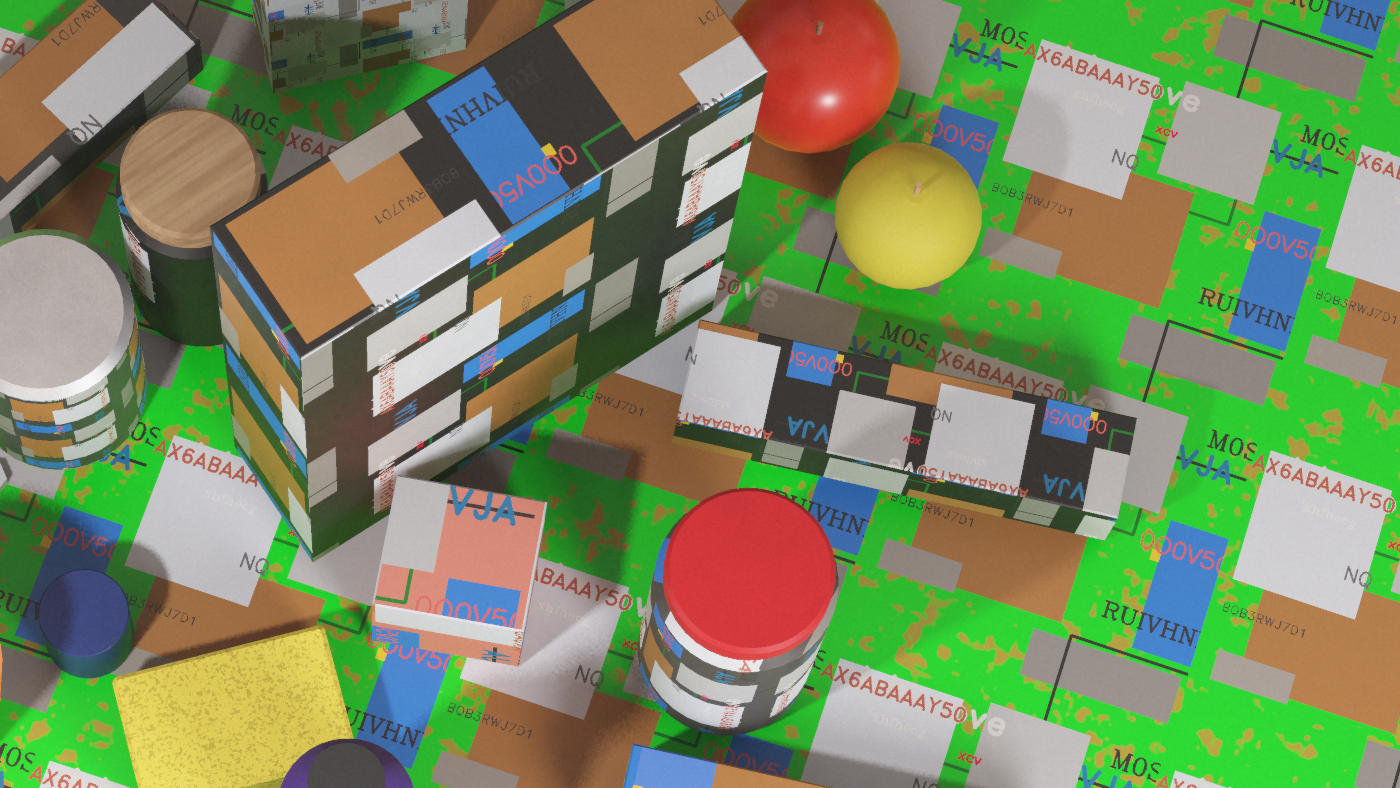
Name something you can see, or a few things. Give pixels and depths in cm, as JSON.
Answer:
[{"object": "cylinder", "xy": [86, 623], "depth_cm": 181.6}, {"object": "jar", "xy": [737, 611], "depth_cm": 173.0}]

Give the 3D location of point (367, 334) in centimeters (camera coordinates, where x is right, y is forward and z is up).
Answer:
(-12.3, 161.8, 2.2)

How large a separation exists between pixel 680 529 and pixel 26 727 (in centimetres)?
30.8

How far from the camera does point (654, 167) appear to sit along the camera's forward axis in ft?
5.444

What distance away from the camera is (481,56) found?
194.5 cm

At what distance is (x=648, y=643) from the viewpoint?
1.811 metres

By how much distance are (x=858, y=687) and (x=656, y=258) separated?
22.1 centimetres

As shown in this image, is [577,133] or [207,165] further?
[207,165]

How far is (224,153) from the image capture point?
5.811 feet

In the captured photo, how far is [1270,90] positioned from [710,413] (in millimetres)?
308

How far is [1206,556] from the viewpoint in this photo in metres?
1.901

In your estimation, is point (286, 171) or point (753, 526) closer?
point (753, 526)

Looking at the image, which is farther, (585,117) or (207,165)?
(207,165)

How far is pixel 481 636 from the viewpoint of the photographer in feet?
5.985

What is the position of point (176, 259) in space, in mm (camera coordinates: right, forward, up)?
(-213, 1779, 55)

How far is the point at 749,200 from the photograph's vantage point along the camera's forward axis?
193.4 centimetres

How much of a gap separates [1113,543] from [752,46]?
0.267 meters

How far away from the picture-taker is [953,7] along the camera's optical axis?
1.968 meters
